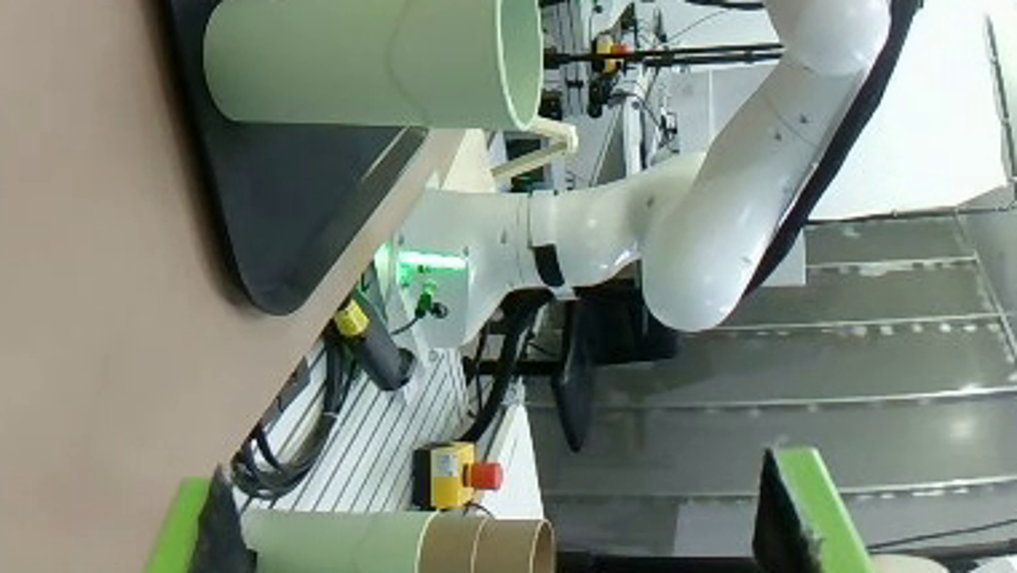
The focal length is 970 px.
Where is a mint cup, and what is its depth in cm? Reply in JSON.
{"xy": [434, 46], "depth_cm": 41.7}
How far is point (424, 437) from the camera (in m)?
1.152
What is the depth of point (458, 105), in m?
0.428
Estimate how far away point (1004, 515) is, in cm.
332.1
